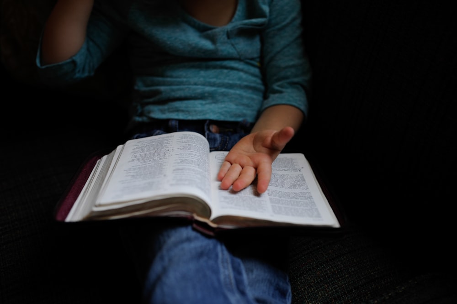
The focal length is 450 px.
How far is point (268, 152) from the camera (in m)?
0.590
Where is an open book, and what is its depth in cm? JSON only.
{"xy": [193, 189], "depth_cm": 49.1}
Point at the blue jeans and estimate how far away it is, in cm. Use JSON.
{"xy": [204, 255], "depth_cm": 49.1}
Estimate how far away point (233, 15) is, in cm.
73.3
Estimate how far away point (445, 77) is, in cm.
52.1
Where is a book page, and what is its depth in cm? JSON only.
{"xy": [279, 194], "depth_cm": 54.6}
